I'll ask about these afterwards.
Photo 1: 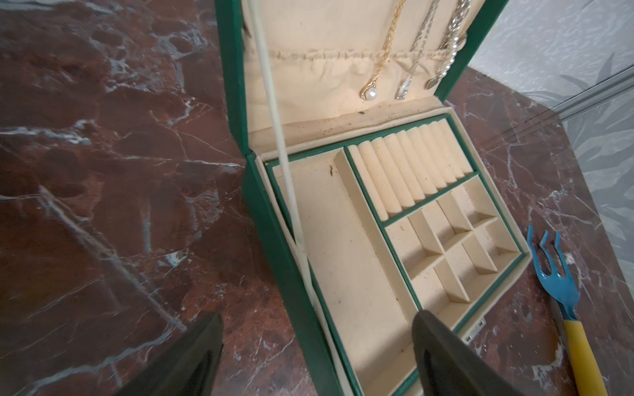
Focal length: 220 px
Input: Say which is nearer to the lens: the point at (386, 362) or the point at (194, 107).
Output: point at (386, 362)
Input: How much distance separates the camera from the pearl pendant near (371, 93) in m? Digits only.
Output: 0.187
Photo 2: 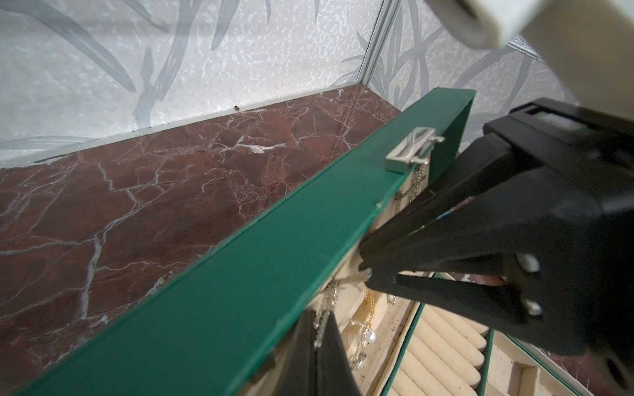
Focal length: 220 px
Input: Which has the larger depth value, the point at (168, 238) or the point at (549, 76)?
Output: point at (549, 76)
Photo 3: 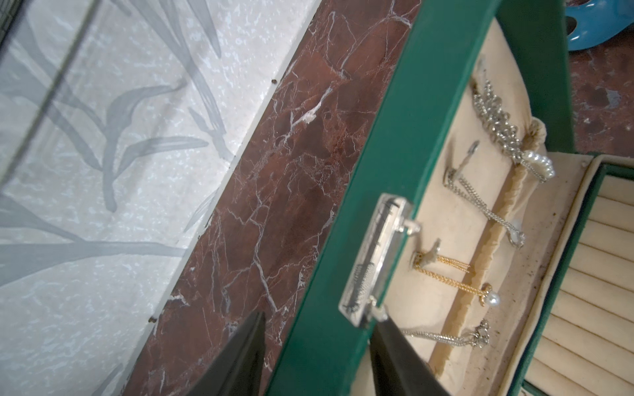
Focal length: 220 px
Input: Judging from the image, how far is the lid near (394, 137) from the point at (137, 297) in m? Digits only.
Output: 0.540
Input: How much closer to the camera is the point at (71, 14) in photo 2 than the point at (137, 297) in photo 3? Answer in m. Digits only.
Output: 0.167
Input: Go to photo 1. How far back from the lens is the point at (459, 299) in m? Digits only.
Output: 0.181
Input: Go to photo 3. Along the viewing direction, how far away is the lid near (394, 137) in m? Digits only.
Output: 0.070
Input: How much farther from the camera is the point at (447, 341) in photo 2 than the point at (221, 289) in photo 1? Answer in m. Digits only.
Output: 0.040
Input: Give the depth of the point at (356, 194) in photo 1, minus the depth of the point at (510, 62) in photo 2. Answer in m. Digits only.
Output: -0.313
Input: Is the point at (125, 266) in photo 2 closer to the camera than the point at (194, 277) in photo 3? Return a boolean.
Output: true
